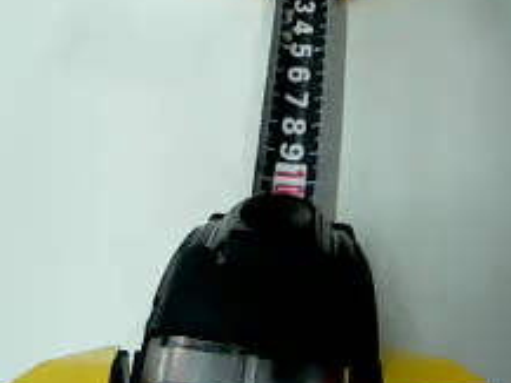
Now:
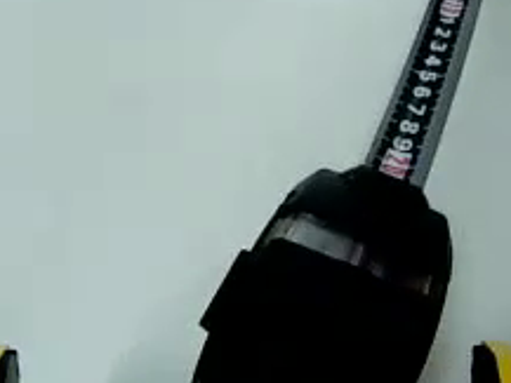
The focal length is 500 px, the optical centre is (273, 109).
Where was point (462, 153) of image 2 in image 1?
[363, 111]
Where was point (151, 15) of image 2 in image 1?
out of view
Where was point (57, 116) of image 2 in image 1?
out of view
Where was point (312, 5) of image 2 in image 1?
out of view
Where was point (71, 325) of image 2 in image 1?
out of view
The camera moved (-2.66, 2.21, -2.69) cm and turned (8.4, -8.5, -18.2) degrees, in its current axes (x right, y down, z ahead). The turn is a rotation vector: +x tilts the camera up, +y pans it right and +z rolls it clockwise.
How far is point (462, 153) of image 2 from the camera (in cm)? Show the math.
Match in image 1: (363, 111)
Lens distortion: too large to triangulate
Estimated depth ≈ 19.9 cm
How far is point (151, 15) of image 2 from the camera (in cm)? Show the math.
Match in image 1: out of view, so can't triangulate
Estimated depth ≈ 25.1 cm
